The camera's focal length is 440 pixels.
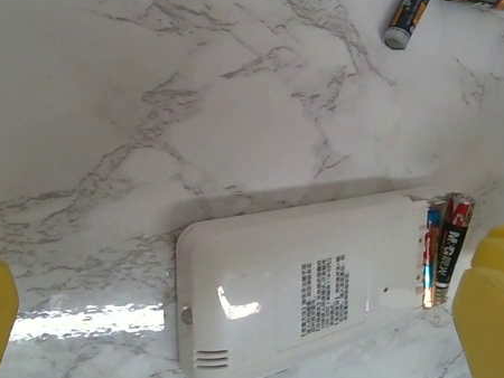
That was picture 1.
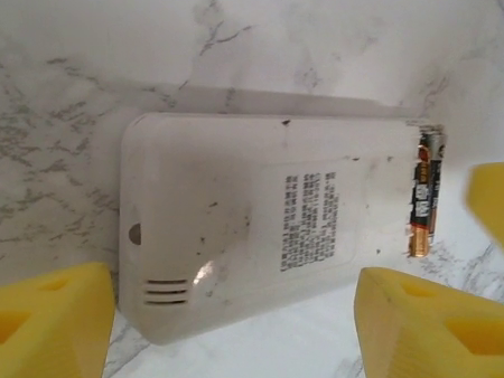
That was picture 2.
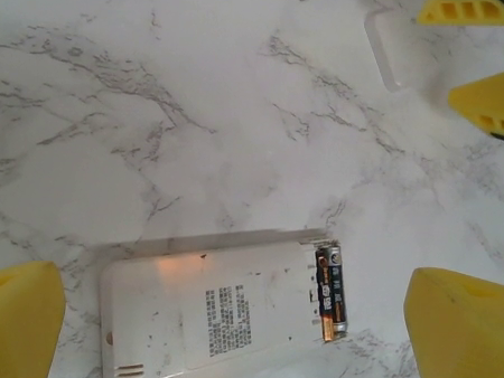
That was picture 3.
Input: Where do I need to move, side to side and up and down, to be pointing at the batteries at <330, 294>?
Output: 47 millimetres to the right and 97 millimetres down
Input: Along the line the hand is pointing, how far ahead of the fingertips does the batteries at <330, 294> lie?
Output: 87 millimetres
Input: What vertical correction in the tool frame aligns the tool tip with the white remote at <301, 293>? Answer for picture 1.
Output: 39 millimetres down
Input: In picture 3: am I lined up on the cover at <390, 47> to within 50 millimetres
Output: No
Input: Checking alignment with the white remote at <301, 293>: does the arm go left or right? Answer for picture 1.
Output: Right
